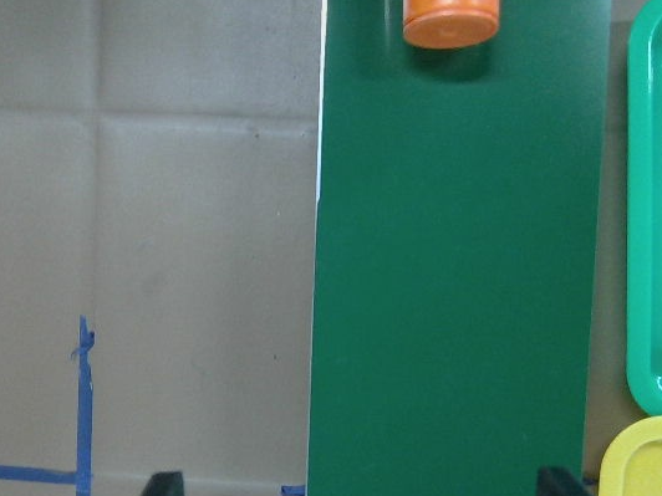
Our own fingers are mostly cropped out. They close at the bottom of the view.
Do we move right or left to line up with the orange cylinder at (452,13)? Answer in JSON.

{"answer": "right"}

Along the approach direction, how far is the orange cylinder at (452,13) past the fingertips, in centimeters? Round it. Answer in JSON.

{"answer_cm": 12}

